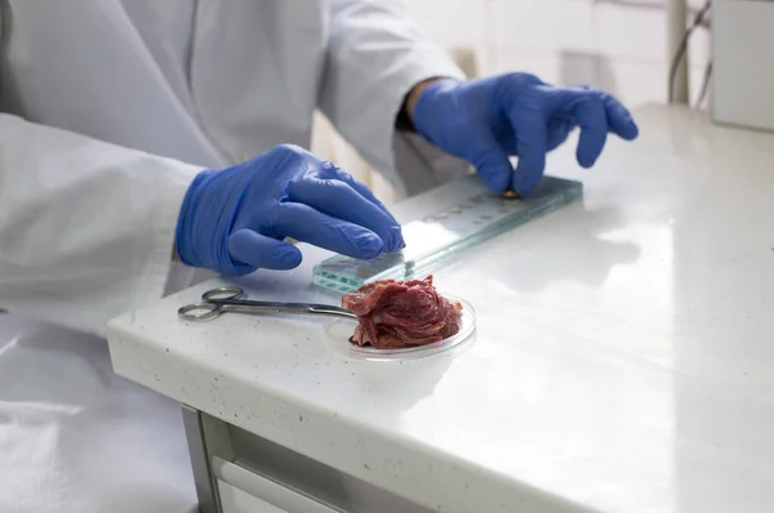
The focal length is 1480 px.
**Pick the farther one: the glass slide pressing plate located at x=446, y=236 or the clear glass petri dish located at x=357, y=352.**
The glass slide pressing plate is more distant.

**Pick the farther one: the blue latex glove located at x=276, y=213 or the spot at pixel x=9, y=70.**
The spot at pixel x=9, y=70 is more distant.

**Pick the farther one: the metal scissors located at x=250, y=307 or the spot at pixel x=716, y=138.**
The spot at pixel x=716, y=138 is more distant.

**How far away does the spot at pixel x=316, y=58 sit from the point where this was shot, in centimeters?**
Maybe 133.7 cm.

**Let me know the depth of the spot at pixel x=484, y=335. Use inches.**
It's about 36.1 in away.

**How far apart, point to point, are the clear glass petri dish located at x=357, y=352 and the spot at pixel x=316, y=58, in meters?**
That's roughly 0.497 m.

